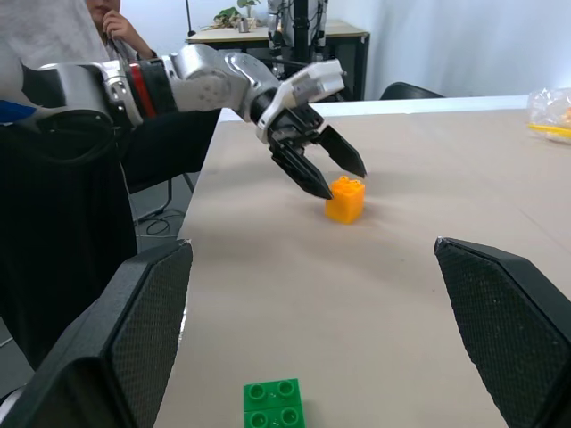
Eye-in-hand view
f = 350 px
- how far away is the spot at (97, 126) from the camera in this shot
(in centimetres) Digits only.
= 34.6
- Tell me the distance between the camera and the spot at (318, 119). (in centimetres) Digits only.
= 37.7
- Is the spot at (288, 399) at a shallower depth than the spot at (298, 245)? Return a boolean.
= True
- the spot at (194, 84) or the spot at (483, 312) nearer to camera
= spot at (483, 312)
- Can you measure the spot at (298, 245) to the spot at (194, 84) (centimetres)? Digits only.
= 20.1
